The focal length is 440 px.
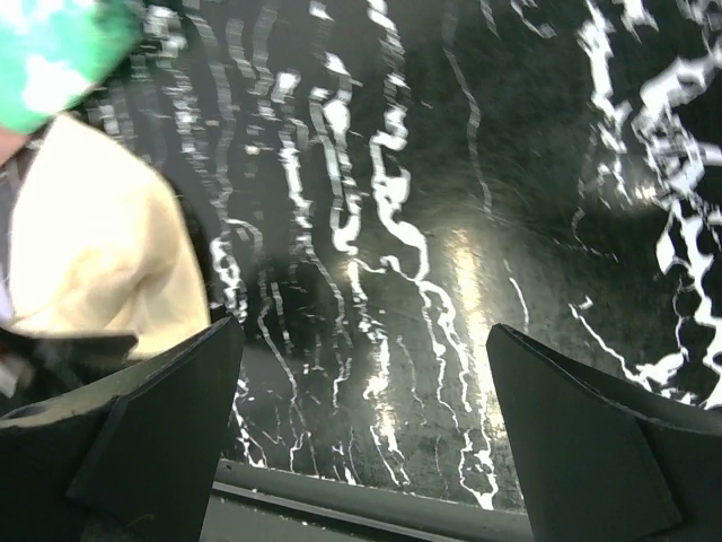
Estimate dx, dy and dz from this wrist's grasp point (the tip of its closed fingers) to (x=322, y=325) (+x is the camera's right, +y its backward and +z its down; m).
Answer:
(-0.029, -0.164, 0.016)

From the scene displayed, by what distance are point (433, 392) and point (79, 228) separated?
37.5cm

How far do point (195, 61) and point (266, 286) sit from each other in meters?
0.18

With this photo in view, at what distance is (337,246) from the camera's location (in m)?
0.29

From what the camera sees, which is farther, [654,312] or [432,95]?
[432,95]

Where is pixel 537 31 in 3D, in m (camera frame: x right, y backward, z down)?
(0.080, -0.202, -0.113)

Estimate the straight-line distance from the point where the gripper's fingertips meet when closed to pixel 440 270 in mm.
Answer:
115

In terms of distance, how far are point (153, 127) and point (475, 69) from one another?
0.949 ft

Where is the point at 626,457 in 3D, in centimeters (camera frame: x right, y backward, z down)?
(4.2, -7.0, 2.9)

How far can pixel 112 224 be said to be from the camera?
1.290 ft

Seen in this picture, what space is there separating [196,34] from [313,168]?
15.0 cm

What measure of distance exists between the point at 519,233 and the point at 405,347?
3.92 inches

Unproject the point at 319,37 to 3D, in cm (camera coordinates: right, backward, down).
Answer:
(-2.8, -26.9, -14.6)

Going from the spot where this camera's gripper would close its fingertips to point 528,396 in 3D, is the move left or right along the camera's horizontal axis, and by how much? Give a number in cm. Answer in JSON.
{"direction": "right", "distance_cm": 4.3}

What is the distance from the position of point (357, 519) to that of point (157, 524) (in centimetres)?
27.8

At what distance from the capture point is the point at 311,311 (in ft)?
1.04

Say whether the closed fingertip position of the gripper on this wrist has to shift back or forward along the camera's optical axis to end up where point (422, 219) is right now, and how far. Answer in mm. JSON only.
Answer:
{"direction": "forward", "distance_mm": 104}

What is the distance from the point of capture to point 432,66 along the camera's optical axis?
23.3cm

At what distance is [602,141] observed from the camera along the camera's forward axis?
19.6 centimetres

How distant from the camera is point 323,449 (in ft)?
1.11

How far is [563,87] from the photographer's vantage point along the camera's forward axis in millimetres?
201

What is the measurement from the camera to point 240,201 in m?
0.34

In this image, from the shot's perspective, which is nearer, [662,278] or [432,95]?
[662,278]

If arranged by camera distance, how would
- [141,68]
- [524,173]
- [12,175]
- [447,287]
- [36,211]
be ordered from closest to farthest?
[524,173]
[447,287]
[141,68]
[36,211]
[12,175]

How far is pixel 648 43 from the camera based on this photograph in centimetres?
18.0

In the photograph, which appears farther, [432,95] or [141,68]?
[141,68]

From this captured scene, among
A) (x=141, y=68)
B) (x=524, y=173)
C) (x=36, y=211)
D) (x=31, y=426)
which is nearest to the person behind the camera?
(x=31, y=426)
